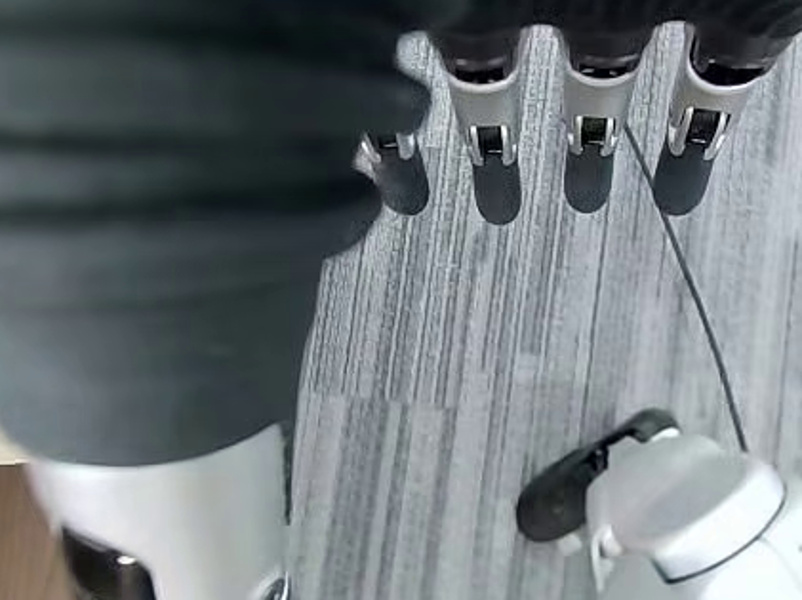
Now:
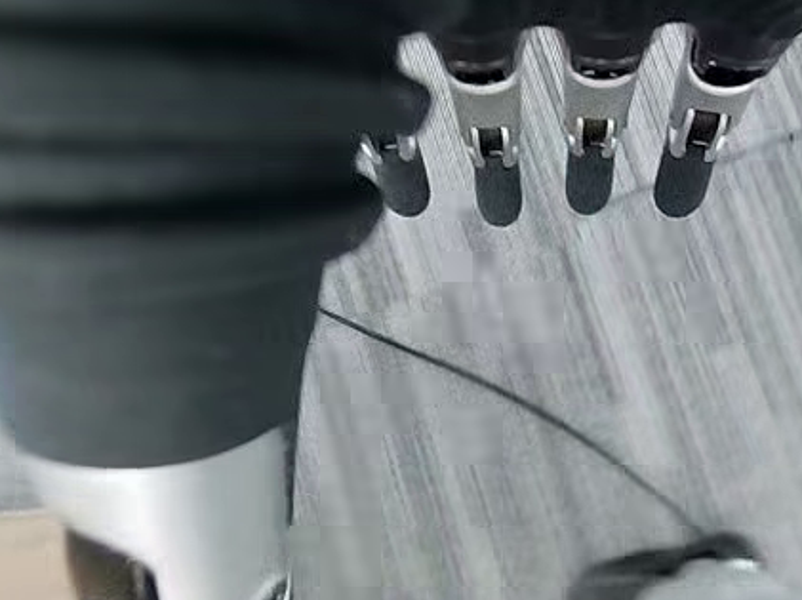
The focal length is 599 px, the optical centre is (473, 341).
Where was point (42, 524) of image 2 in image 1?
hidden
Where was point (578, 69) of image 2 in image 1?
on the gripper
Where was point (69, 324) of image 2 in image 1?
on the gripper
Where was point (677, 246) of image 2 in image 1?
out of view
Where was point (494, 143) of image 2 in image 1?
on the gripper
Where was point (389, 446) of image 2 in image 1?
[539, 133]
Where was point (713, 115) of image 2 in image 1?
on the gripper
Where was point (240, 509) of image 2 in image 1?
on the gripper
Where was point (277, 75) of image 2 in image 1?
on the gripper
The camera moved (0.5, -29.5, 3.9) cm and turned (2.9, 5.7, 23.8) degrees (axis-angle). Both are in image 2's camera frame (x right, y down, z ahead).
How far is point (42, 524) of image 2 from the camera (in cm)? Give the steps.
Match in image 1: hidden, so can't triangulate
Depth by eye ≈ 48.0 cm
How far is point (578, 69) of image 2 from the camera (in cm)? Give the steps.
Match in image 1: it moves with the camera, so can't triangulate
Depth by eye ≈ 13.1 cm
